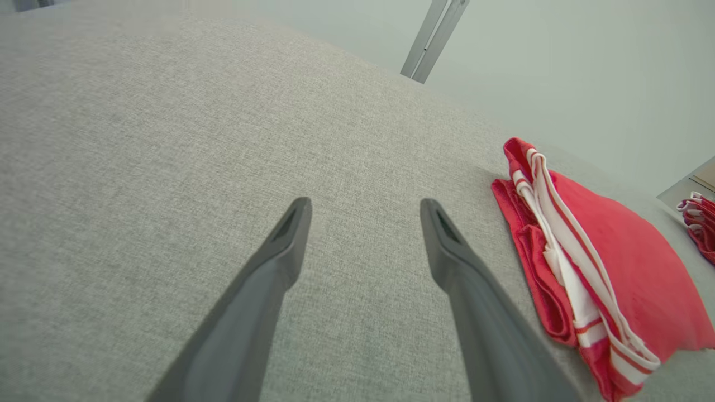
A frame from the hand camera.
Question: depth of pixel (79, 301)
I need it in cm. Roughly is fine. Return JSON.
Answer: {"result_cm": 12}

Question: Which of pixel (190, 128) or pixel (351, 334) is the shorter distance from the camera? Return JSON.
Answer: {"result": "pixel (351, 334)"}

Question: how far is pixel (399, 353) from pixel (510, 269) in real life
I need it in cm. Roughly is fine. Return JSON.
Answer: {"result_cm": 11}

